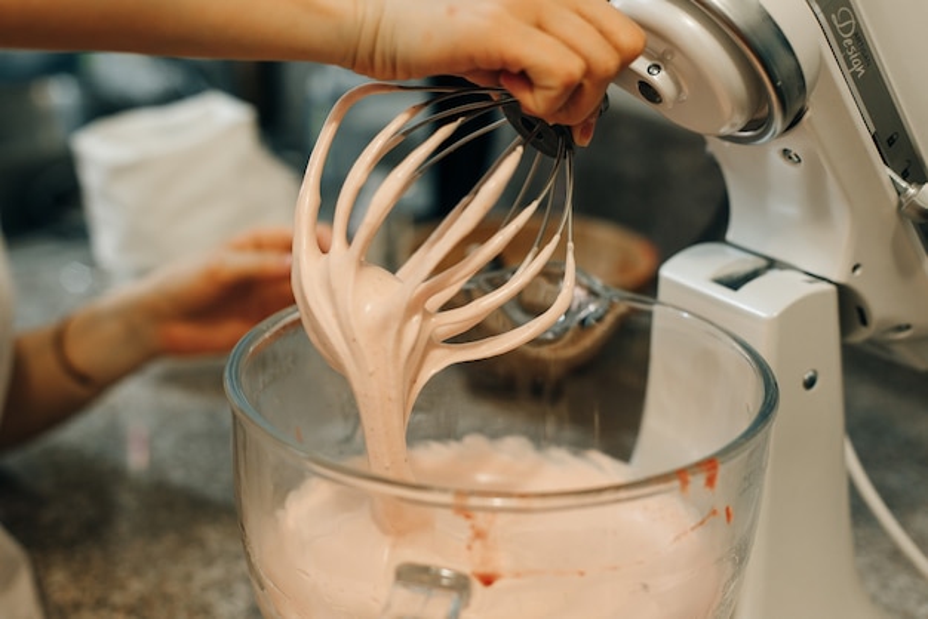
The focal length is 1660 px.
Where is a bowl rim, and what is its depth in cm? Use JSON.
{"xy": [509, 495], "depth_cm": 62.9}
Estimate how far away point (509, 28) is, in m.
0.672
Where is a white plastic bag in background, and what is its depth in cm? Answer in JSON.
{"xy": [175, 181], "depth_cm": 133.4}
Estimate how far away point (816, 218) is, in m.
0.752
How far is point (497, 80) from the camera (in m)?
0.690
